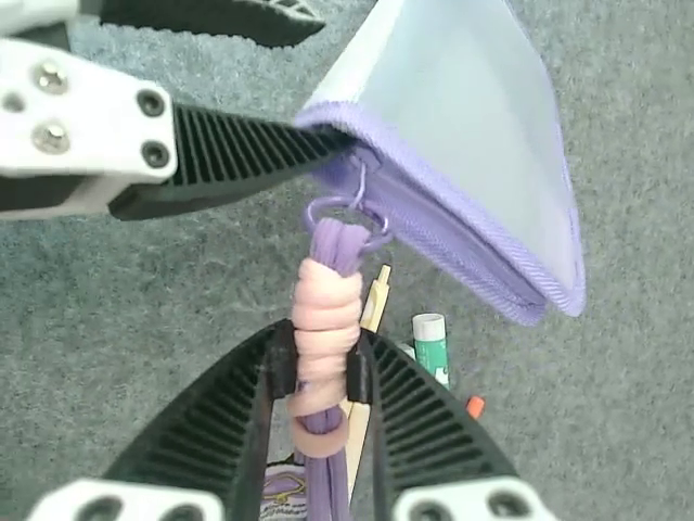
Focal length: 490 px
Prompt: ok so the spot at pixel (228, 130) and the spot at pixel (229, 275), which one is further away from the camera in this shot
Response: spot at pixel (229, 275)

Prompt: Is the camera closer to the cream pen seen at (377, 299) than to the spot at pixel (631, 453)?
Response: yes

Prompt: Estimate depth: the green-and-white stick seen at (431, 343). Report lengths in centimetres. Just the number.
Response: 29.9

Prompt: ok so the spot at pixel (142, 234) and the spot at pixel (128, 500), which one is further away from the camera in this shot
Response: spot at pixel (142, 234)

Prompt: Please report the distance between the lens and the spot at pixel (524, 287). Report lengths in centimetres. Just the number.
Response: 17.6

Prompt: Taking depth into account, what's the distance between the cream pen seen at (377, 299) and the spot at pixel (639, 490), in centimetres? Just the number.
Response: 28.3

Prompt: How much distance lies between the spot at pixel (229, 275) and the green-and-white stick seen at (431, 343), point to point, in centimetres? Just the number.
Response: 12.7

